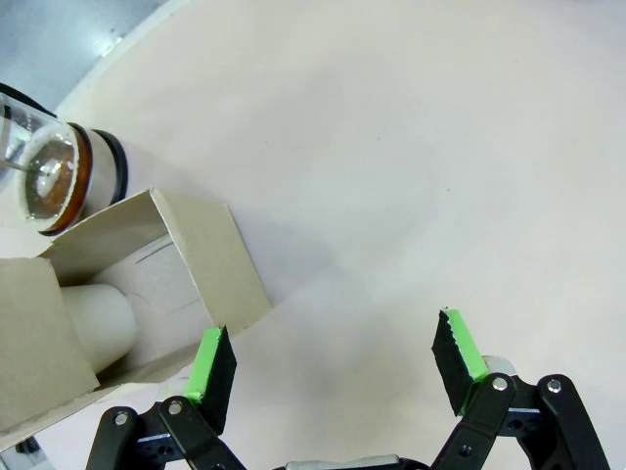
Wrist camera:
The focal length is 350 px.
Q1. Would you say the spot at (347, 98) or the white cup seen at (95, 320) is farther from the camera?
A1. The spot at (347, 98)

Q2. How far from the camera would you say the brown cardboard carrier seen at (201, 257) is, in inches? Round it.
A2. Approximately 7 inches

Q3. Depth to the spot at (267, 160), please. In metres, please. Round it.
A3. Approximately 0.25 metres

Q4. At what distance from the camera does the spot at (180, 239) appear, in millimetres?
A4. Approximately 160 millimetres

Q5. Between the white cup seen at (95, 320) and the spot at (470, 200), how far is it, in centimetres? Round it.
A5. Approximately 27 centimetres

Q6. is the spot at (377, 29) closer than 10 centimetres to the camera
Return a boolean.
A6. False

